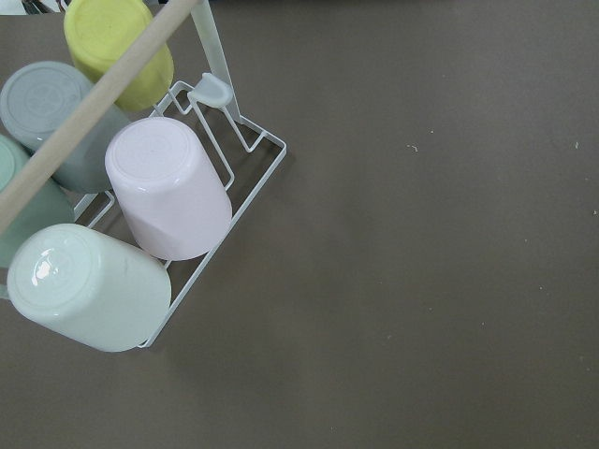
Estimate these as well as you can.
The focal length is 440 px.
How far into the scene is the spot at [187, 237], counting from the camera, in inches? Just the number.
11.3
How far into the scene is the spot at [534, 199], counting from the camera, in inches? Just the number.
16.5
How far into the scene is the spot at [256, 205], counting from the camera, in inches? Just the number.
16.3
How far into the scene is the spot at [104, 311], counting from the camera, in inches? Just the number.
9.6
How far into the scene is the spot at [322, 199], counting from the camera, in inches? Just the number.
16.4
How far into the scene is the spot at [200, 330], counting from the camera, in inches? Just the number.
15.1
